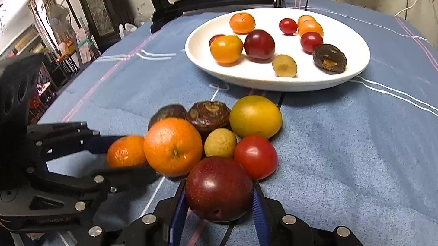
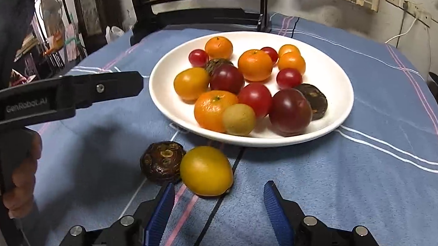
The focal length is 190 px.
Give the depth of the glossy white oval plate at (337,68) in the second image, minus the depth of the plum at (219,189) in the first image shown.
115 mm
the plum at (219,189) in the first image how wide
39 mm
